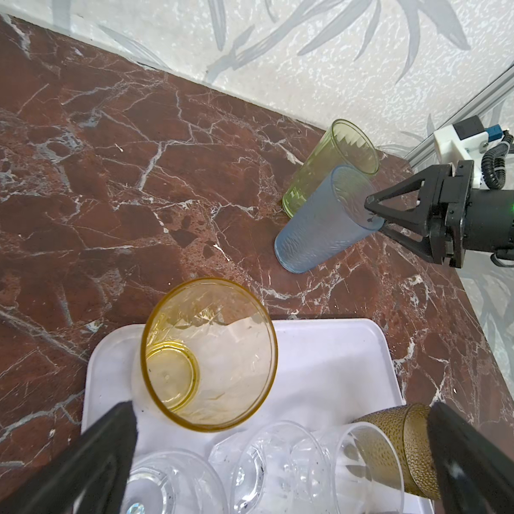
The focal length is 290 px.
* **left/right shift for the tray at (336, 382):** Right by 7.0 centimeters.
* **the tray forward distance from tips along the tool axis:** 20.6 centimeters.
